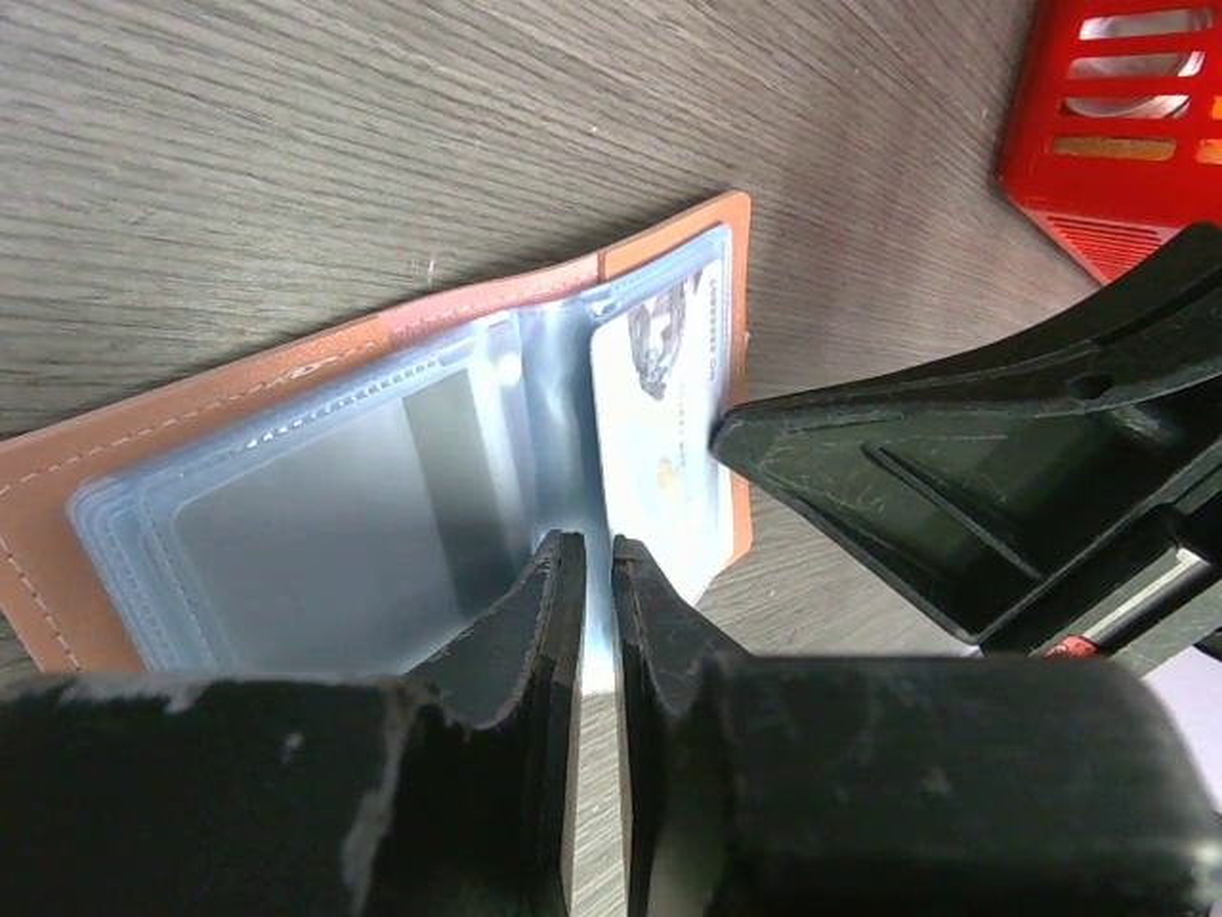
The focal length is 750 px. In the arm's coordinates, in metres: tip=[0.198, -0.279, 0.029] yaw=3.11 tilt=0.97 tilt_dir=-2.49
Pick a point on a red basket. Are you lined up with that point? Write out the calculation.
Red basket: at (1114, 142)
Going straight down, the gripper lands at: (539, 531)
Offset right in the picture ≈ 0.252 m
Offset up in the picture ≈ 0.091 m
Picture right, in the arm's axes = (cos(yaw), sin(yaw)) = (cos(3.11), sin(3.11)) = (-1.000, 0.032)
Picture up, in the arm's axes = (-sin(yaw), cos(yaw)) = (-0.032, -1.000)
Move = offset right × picture right + offset up × picture up = 0.252 × (-1.000, 0.032) + 0.091 × (-0.032, -1.000) = (-0.255, -0.083) m
New position = tip + move = (0.198, -0.279) + (-0.255, -0.083) = (-0.057, -0.362) m
Distance to move = √((-0.255)² + (-0.083)²) = 0.268 m
Lined up (within 0.02 m)? 0.268 ≥ 0.02, so no
